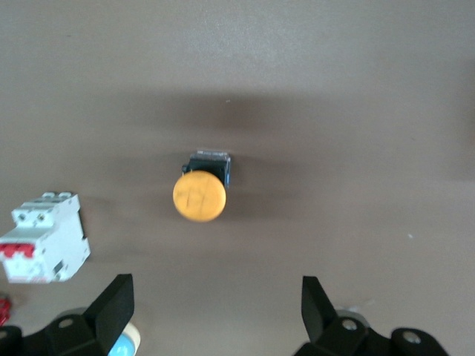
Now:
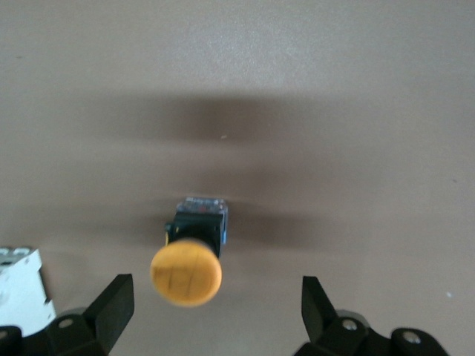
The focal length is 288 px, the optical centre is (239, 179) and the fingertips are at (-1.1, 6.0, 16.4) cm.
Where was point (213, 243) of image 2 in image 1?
[219, 178]
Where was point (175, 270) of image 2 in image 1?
[192, 191]
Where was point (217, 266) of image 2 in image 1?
[222, 189]
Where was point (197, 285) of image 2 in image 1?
[208, 203]
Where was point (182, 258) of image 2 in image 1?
[197, 182]
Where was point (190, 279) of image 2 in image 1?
[202, 199]
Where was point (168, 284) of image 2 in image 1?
[186, 203]
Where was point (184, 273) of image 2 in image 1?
[198, 193]
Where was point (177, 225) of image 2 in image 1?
[191, 167]
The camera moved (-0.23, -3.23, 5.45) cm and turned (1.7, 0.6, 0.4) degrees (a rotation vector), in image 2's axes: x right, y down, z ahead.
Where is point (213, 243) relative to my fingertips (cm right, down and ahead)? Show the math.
Same point in image 1: (219, 178)
Lens distortion: small
Corrected for the turn = (219, 178) rotated by (-1.7, -0.6, -0.4) degrees = (216, 187)
Parallax in y = 187 − 243 = -56 px
Pixels from centre = 187 − 179 = 8 px
Depth = (focal length × move down − pixels from centre × move ahead) ÷ parallax = (288 × (-3.23) − 8 × 5.45) ÷ (-56) = (-930.24 − 43.6) ÷ (-56) = -973.84 ÷ (-56) = 17.4 cm
Right of the camera = (x − centre x) × depth ÷ focal length = (213 − 239) × 17.4 ÷ 288 = -1.6 cm
Down from the camera = (y − centre y) × depth ÷ focal length = (243 − 179) × 17.4 ÷ 288 = 3.9 cm
Offset = (right, down, depth) − fingertips = (-1.6, 3.9, 17.4) − (-1.1, 6.0, 16.4) = (-0.5, -2.1, 1.0) cm
Is that point where the fingertips would close? no
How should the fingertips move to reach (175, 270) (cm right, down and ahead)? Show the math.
Same point in image 1: (192, 191)
Lens distortion: small
Corrected for the turn = (192, 191) rotated by (-1.7, -0.6, -0.4) degrees = (189, 200)
Parallax in y = 200 − 270 = -70 px
Pixels from centre = 200 − 179 = 21 px
Depth = (focal length × move down − pixels from centre × move ahead) ÷ parallax = (288 × (-3.23) − 21 × 5.45) ÷ (-70) = (-930.24 − 114.45) ÷ (-70) = -1044.69 ÷ (-70) = 14.9 cm
Right of the camera = (x − centre x) × depth ÷ focal length = (175 − 239) × 14.9 ÷ 288 = -3.3 cm
Down from the camera = (y − centre y) × depth ÷ focal length = (270 − 179) × 14.9 ÷ 288 = 4.7 cm
Offset = (right, down, depth) − fingertips = (-3.3, 4.7, 14.9) − (-1.1, 6.0, 16.4) = (-2.2, -1.3, -1.5) cm
Is that point where the fingertips would close? maybe
